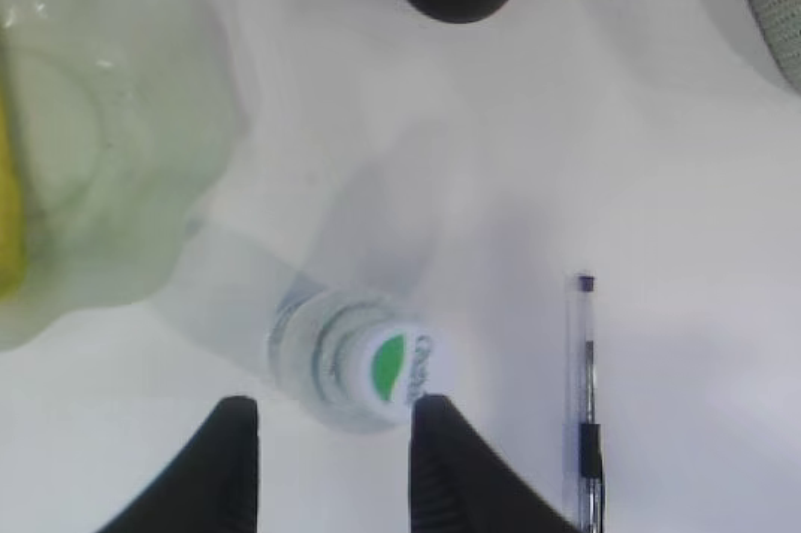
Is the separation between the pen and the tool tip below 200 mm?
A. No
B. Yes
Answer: A. No
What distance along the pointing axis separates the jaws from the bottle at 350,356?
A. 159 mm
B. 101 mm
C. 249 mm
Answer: B. 101 mm
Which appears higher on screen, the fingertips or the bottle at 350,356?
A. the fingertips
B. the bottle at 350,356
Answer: B. the bottle at 350,356
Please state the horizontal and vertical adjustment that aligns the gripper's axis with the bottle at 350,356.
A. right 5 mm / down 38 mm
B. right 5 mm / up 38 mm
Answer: A. right 5 mm / down 38 mm
